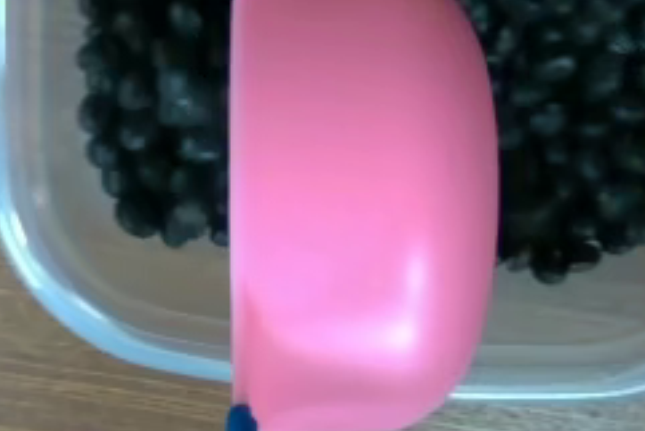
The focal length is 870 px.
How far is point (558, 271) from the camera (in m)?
0.202
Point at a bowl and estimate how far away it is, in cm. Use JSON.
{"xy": [603, 335], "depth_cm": 19.2}
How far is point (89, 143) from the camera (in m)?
0.184
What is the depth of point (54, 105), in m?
0.166
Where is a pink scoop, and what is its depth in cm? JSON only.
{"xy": [365, 132], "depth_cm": 11.8}
